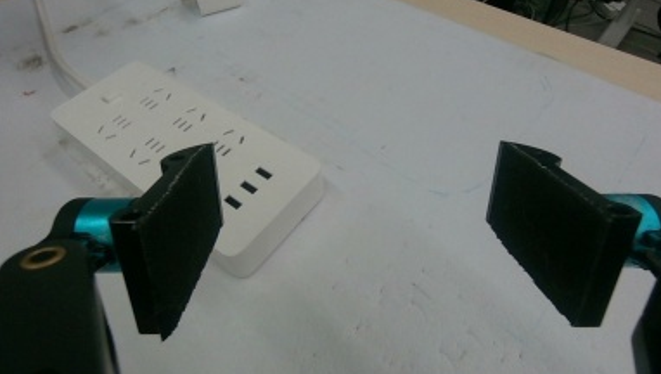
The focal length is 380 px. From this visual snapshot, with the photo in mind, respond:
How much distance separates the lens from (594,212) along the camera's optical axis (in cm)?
7.5

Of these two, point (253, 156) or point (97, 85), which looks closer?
point (253, 156)

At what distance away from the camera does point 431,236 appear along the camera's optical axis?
0.242 meters

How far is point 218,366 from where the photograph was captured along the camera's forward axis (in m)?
0.200

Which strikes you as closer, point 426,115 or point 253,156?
point 253,156

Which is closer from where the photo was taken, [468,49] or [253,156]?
[253,156]

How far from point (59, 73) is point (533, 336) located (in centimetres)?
46.0

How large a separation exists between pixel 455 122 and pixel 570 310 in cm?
23.9

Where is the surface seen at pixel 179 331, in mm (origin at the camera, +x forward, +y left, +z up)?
(213, 86, -82)

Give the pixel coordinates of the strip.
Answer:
(175, 144)

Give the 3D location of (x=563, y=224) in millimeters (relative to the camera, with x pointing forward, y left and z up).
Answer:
(83, -51, -8)

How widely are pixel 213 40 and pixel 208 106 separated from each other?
0.147 m

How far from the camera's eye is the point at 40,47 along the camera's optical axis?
0.402m

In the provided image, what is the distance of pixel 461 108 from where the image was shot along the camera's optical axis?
313 millimetres

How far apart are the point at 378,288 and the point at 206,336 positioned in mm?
102

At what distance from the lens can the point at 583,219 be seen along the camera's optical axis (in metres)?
0.077

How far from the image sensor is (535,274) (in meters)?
0.093

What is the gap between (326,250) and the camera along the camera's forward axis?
239 millimetres
